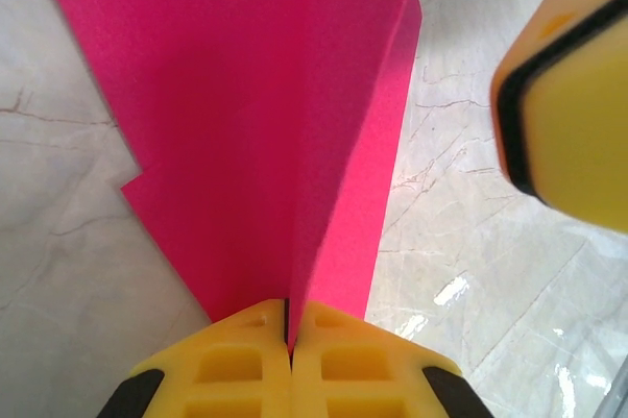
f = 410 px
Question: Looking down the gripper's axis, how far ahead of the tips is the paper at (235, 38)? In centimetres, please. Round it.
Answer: 2

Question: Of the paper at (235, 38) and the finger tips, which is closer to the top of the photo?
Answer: The paper at (235, 38).

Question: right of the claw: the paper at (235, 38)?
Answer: No.

